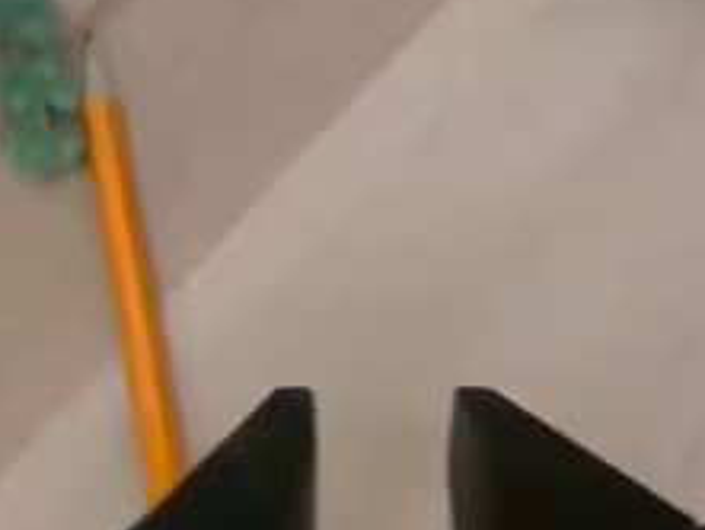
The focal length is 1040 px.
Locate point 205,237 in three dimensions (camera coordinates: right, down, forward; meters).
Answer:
(-0.029, -0.005, 0.199)

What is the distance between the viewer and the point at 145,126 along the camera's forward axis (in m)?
0.201

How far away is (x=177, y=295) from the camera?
0.197 m

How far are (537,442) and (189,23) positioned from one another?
13.7 cm

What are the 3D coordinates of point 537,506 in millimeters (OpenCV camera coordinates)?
(13, 18, 78)

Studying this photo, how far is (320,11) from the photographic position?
0.673ft

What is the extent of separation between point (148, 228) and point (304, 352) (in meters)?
0.039

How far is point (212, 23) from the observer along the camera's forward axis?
0.204m

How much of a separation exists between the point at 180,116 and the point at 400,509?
86mm

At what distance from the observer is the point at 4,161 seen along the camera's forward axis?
0.198m

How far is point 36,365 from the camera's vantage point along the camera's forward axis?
0.637 ft

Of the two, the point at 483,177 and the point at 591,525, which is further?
the point at 483,177

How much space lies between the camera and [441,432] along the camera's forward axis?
19.7 centimetres

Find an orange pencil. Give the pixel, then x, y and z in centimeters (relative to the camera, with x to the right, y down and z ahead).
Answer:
(129, 279), at (-4.3, 0.3, 19.2)

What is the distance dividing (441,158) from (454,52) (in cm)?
2.1

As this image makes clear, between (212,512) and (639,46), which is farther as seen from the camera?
(639,46)

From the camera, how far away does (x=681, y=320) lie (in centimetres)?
20.2
